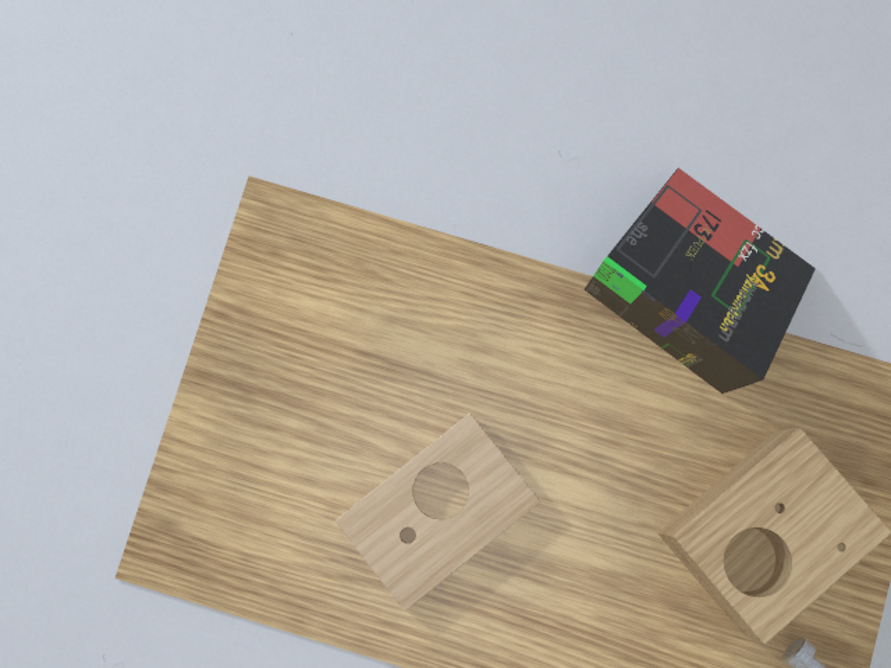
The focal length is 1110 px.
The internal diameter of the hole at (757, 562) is 31mm.
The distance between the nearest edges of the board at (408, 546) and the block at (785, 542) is 59mm.
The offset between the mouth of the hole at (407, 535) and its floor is 9mm.
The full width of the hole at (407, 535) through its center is 8mm.
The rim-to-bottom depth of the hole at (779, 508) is 7mm.
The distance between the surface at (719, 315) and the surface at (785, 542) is 106mm.
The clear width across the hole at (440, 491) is 27mm.
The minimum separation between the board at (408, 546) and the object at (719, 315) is 84mm.
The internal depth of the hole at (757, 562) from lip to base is 26mm.
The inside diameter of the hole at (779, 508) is 5mm.
